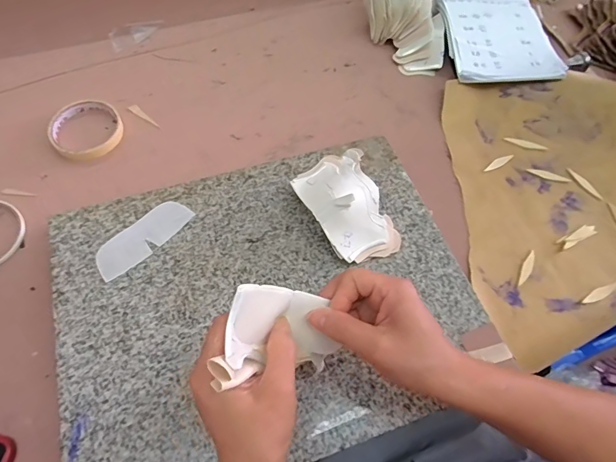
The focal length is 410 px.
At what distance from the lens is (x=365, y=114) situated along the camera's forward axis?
0.560m

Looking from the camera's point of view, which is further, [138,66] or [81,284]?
[138,66]

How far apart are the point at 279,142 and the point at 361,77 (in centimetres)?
17.4

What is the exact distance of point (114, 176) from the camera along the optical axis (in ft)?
1.562

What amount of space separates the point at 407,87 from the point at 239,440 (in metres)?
0.501

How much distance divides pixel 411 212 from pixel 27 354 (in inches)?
16.38

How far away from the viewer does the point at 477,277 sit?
1.513ft

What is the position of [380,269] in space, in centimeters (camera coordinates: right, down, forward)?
(7.4, 3.8, 42.8)

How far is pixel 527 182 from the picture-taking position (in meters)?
0.526

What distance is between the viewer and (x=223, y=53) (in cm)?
57.1

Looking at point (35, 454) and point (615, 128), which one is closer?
point (35, 454)

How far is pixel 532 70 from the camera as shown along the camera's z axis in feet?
1.857

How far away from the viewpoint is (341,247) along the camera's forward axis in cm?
41.0

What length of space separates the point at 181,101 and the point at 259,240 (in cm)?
24.4

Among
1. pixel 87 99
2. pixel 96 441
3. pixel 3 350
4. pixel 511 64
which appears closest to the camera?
pixel 96 441

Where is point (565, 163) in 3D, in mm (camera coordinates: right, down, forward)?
(333, -89, 540)

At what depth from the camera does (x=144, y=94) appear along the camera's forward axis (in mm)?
534

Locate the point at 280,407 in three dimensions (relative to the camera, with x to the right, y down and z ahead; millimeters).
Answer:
(-18, 112, 270)

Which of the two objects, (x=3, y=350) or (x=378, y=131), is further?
(x=378, y=131)

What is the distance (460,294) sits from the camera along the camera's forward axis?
0.424m

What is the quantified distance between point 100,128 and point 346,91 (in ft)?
1.104

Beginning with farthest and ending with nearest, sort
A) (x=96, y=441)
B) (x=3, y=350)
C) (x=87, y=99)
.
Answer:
(x=87, y=99) → (x=3, y=350) → (x=96, y=441)

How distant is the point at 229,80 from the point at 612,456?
1.812ft
